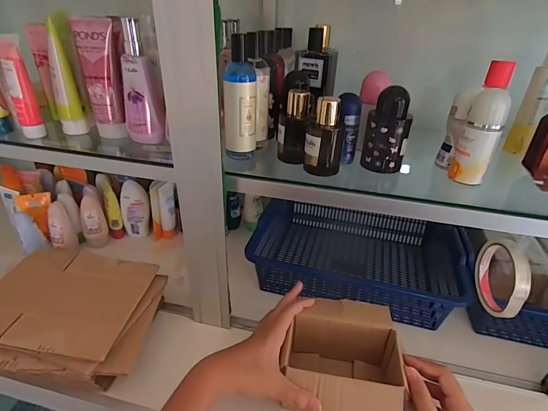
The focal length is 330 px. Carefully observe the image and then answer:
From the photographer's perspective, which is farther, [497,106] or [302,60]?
[302,60]

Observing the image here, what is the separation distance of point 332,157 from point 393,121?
8.4cm

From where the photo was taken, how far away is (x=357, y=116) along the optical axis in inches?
16.49

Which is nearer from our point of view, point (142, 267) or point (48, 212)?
point (142, 267)

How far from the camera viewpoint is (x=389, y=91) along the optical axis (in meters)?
0.40

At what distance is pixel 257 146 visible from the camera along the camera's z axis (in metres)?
0.47

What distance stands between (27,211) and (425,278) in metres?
0.74

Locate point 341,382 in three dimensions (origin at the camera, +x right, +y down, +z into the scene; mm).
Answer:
(73, 193, 363)

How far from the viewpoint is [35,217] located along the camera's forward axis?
609 millimetres

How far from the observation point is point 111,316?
1.400 ft

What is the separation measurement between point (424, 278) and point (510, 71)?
0.37 meters

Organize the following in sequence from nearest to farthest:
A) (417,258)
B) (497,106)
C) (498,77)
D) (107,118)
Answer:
(497,106) < (498,77) < (107,118) < (417,258)

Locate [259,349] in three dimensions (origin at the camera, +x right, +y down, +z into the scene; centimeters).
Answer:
(-1.7, 16.8, 38.9)

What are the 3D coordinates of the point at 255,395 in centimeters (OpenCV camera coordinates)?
(-2.0, 20.3, 35.6)

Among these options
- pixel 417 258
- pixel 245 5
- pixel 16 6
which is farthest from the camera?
pixel 16 6

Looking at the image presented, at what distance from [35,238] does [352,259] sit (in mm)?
587

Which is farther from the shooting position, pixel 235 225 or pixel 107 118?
pixel 235 225

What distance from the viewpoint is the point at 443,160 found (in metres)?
0.44

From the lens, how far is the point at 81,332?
1.336 ft

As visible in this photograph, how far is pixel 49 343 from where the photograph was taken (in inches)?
15.47

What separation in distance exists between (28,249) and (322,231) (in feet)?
1.84

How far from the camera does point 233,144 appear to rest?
43.2cm

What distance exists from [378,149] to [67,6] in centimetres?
75.7
